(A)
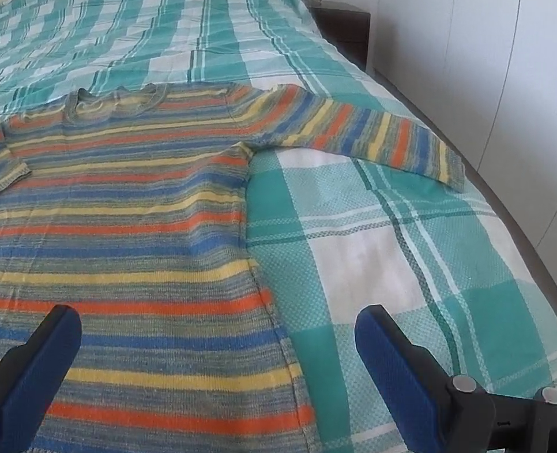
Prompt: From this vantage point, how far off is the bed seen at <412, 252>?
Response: 10.6 inches

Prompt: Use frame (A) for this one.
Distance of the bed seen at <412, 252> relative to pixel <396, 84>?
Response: 67.5 inches

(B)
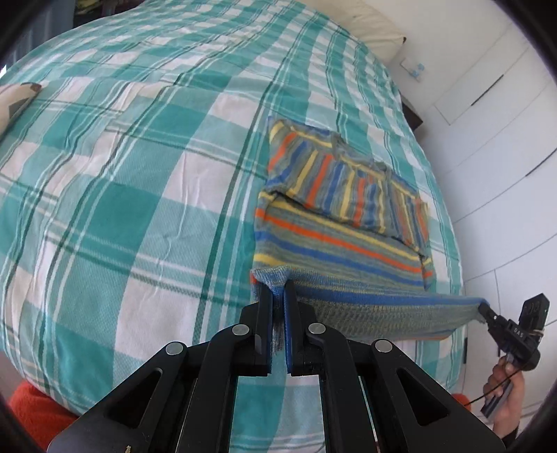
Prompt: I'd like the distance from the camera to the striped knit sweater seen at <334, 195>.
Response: 12.8 inches

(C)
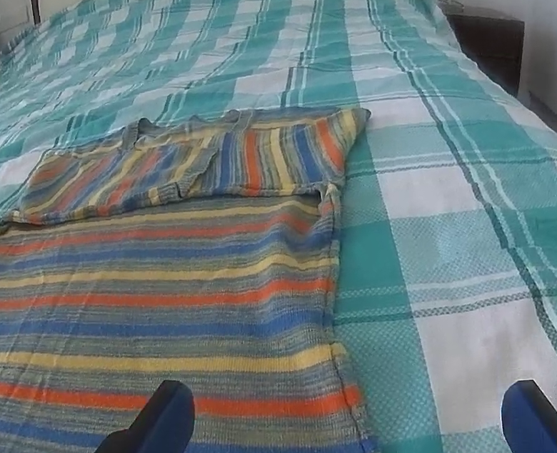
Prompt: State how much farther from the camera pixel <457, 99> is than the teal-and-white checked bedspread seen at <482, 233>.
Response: 8.0 inches

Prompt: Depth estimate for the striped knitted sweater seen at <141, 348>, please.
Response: 9.9 inches

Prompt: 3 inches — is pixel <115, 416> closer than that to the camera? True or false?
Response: false

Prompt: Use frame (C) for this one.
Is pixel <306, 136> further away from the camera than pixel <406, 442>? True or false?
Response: true

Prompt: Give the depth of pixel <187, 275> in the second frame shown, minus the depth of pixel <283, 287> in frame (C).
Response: -2.7 inches

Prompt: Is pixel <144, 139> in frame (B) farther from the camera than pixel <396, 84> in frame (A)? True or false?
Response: false

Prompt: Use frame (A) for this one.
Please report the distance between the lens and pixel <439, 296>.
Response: 9.4 inches

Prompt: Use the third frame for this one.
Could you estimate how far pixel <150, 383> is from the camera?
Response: 9.0 inches

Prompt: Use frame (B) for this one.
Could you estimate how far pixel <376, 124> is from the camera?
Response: 22.8 inches

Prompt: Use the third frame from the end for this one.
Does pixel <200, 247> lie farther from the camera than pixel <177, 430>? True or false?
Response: true

